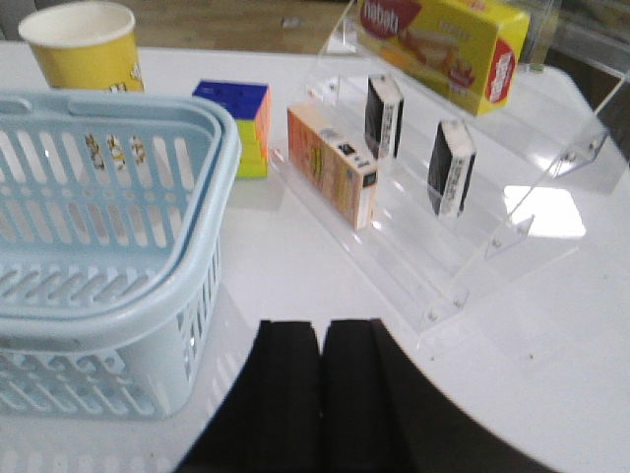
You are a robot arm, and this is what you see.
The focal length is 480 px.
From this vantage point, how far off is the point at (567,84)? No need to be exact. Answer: 31 inches
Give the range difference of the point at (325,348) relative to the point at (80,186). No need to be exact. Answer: -13 inches
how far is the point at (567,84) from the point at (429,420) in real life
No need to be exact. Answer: 34 inches
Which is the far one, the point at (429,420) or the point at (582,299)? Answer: the point at (582,299)
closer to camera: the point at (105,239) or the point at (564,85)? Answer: the point at (105,239)
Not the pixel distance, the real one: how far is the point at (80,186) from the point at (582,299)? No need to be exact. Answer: 19 inches
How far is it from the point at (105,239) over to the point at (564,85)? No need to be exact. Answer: 29 inches
